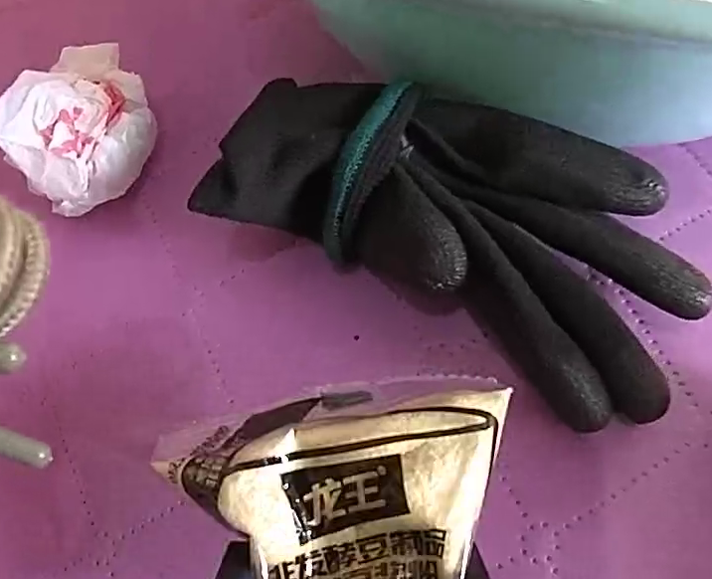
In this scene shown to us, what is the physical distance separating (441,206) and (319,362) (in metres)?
0.057

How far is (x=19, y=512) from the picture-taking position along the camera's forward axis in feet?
0.552

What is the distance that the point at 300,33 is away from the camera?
0.238 m

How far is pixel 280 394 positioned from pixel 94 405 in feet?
0.206

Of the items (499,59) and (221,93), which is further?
(221,93)

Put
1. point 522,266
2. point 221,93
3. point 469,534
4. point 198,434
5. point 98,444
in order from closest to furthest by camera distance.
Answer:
point 469,534
point 198,434
point 522,266
point 98,444
point 221,93

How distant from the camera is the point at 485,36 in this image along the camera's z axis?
0.136 meters

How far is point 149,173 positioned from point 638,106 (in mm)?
165

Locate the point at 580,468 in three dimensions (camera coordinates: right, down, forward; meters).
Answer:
(0.059, 0.045, 0.148)

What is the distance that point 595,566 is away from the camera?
13.6 centimetres

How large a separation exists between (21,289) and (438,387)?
3.06 inches

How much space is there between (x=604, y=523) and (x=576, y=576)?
0.051ft

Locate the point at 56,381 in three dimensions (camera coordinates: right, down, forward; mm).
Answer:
(-101, 28, 186)

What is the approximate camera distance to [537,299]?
0.147 m

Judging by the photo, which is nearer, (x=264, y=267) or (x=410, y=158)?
(x=410, y=158)

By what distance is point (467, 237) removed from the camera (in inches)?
5.91

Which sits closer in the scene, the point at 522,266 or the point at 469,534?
the point at 469,534

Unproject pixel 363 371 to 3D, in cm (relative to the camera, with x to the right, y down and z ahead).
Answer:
(0.2, 2.3, 17.1)

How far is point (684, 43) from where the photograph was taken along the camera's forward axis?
95mm

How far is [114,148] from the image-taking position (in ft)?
0.622

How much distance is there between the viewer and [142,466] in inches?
6.67

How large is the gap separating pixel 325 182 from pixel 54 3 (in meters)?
0.242

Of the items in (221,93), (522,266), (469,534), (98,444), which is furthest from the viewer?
(221,93)
